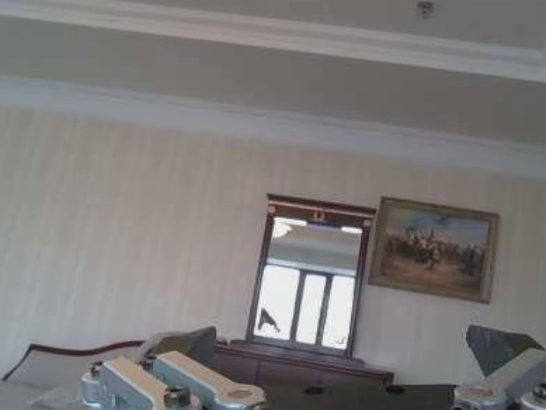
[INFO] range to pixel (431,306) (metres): 3.56
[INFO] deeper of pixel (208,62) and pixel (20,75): pixel (20,75)
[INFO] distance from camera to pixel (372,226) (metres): 3.71
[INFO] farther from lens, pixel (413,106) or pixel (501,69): pixel (413,106)
